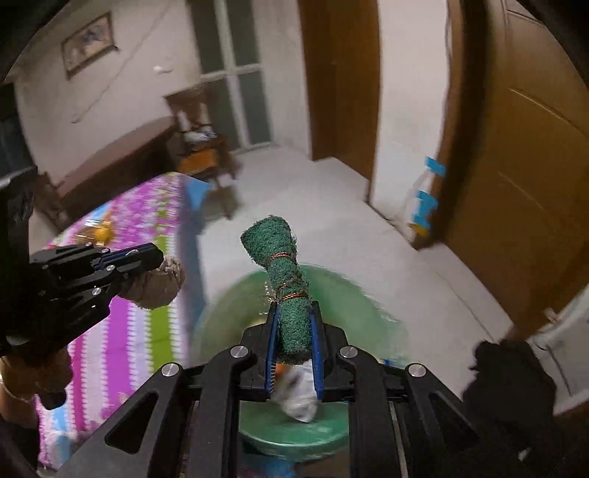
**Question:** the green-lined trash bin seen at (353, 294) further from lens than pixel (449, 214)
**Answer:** No.

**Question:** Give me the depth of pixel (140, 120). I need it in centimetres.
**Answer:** 156.4 cm.

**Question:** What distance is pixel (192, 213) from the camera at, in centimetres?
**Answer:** 59.5 cm.

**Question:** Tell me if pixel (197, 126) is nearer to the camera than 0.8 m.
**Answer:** No.

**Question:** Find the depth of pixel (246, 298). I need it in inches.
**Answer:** 13.2 in.

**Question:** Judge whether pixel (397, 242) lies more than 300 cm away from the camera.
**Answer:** No.

